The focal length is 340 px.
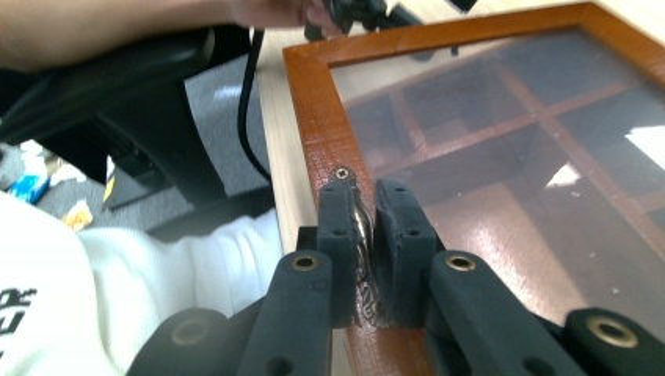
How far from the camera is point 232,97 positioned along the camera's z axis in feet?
5.29

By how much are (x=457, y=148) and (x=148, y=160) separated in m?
1.55

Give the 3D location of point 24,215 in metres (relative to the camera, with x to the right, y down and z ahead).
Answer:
(-0.242, 0.022, 0.266)

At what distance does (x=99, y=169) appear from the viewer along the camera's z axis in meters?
1.34

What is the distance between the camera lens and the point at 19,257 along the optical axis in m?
0.24

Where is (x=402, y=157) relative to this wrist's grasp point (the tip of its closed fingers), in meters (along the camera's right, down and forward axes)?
(0.027, -0.022, 0.062)

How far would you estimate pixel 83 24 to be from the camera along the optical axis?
321 mm

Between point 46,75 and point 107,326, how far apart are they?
29.0 centimetres

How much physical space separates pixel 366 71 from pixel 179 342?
18.6 cm

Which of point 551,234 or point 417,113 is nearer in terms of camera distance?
point 551,234

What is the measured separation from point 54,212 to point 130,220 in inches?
18.82

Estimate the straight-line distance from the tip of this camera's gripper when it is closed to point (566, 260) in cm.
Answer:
8.4

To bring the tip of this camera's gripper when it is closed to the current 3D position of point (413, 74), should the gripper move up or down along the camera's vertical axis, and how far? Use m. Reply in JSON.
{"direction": "up", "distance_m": 0.075}

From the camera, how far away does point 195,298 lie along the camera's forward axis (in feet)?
1.02

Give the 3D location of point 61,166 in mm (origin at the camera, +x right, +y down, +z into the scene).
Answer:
(-1366, -105, 1711)

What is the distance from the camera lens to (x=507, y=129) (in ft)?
0.60

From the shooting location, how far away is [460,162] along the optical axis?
17.1 cm

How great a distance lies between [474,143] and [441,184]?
0.109ft

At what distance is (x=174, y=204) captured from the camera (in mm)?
1349

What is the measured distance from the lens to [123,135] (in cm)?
134.4

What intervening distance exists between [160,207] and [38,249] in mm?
1201

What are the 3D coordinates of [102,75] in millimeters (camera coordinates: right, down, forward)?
(-222, -108, 328)

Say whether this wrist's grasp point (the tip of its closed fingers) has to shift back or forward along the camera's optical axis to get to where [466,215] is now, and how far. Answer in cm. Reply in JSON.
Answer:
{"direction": "forward", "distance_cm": 3.8}

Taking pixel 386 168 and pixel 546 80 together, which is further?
pixel 546 80

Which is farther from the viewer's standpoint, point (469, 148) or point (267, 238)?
point (267, 238)

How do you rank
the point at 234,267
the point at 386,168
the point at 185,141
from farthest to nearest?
1. the point at 185,141
2. the point at 234,267
3. the point at 386,168

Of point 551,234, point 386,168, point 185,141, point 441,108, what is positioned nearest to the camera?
point 551,234
